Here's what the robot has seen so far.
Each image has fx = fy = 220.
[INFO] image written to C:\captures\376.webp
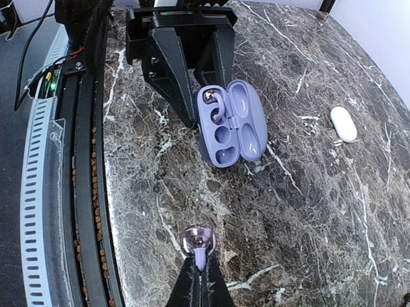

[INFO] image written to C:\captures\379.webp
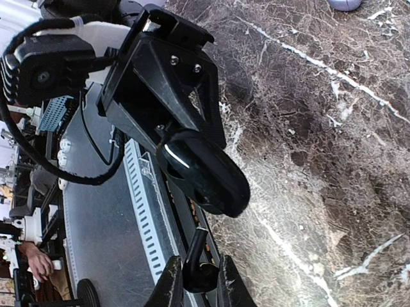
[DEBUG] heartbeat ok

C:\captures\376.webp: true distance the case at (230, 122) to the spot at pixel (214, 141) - 20 mm
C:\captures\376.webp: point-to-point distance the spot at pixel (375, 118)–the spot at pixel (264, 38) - 294 mm
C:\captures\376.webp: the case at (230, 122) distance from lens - 169 mm
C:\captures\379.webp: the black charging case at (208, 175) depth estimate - 95 mm
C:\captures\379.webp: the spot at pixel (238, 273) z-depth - 75 mm
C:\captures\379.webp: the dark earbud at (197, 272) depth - 80 mm
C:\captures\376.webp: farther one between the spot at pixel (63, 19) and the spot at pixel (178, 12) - the spot at pixel (63, 19)
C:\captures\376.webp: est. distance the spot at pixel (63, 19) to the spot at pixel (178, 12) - 273 mm
